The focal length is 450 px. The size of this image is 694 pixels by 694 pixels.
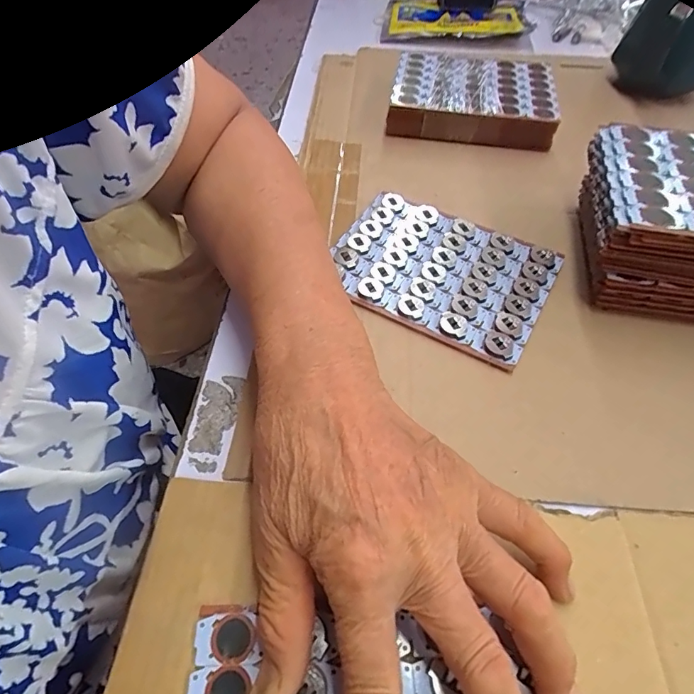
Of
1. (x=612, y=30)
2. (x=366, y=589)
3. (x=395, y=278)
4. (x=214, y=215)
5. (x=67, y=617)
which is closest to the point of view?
(x=366, y=589)

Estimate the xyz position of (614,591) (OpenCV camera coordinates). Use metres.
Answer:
(0.119, 0.109, 0.202)

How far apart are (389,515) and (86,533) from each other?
16.3 centimetres

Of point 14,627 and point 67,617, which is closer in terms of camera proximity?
point 14,627

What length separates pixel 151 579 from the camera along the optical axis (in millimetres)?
208

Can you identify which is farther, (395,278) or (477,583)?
(395,278)

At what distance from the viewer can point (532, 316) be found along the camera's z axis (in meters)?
0.29

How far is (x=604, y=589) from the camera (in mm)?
202

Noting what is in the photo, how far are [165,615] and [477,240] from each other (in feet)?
0.97

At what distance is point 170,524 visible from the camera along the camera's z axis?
0.22 meters

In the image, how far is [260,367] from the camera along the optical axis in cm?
20.2

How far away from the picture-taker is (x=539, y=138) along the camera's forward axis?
0.40 metres

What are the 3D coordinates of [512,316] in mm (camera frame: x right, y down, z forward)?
(105, -20, 288)

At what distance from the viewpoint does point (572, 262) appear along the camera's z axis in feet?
1.07

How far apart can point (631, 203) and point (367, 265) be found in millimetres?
163

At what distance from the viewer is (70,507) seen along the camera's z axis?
21.9 cm

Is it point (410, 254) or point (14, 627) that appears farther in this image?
point (410, 254)

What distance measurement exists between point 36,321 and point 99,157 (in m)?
0.10

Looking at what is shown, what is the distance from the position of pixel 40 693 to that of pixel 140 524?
0.269 feet

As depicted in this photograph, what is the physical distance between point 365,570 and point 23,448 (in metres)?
0.16

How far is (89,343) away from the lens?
0.23 m

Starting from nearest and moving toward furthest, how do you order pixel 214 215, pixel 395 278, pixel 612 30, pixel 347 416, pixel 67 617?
pixel 347 416 → pixel 67 617 → pixel 214 215 → pixel 395 278 → pixel 612 30

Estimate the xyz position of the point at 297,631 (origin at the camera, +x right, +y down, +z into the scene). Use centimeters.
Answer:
(-1.9, 10.9, 17.3)
